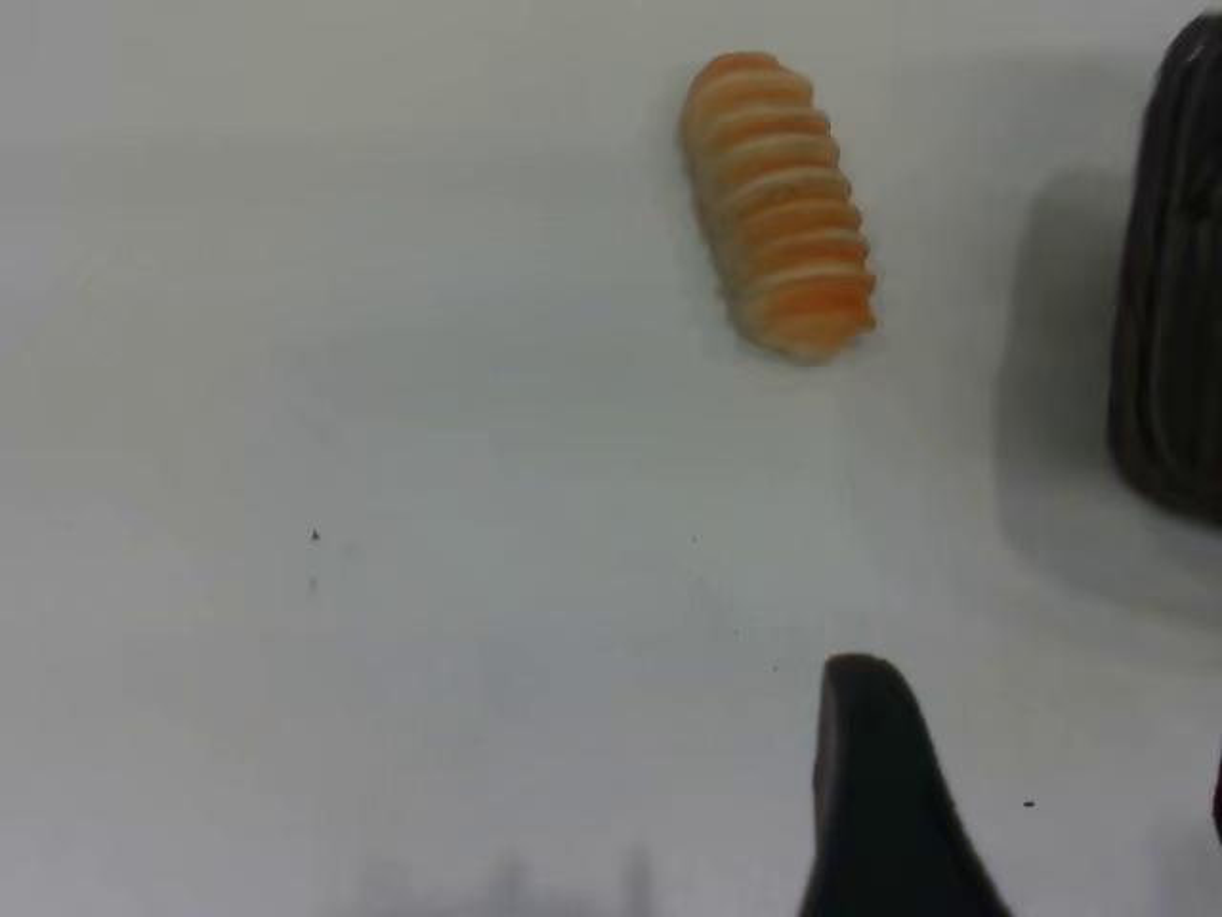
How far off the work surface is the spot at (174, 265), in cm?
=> 0.0cm
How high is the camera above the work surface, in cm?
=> 46.4cm
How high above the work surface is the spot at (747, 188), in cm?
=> 3.7cm
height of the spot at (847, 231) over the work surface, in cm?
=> 3.6cm
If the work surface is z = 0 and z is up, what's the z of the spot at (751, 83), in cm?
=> 3.8cm
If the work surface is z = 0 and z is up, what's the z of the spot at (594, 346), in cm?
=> 0.0cm
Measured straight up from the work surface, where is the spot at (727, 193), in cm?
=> 3.1cm
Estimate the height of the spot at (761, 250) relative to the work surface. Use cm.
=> 3.7cm
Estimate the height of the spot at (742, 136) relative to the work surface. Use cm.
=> 3.8cm
